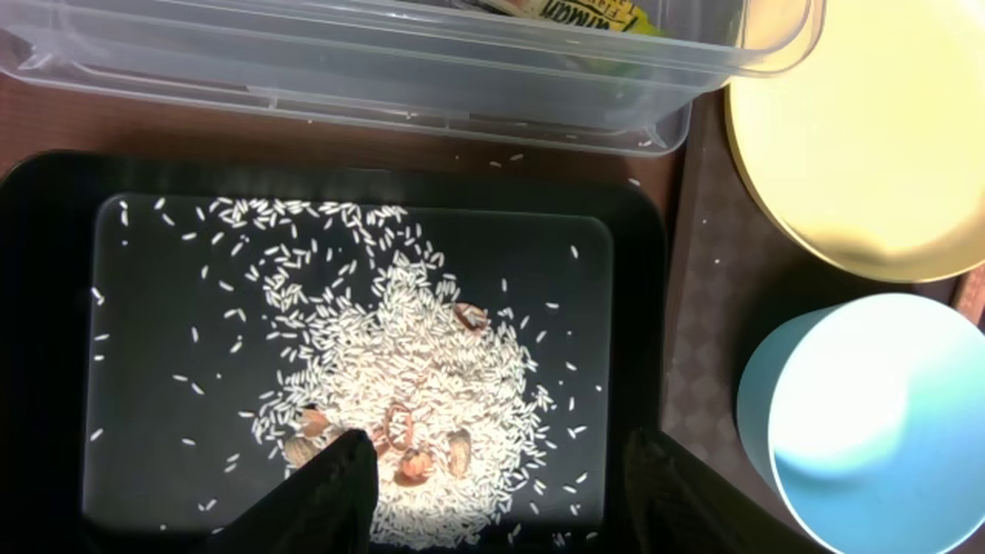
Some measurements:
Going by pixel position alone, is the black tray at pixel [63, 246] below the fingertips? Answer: No.
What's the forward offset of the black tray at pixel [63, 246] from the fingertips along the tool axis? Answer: 132 mm.
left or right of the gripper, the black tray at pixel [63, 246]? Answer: Left.
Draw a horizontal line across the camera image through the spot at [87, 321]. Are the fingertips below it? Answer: Yes.
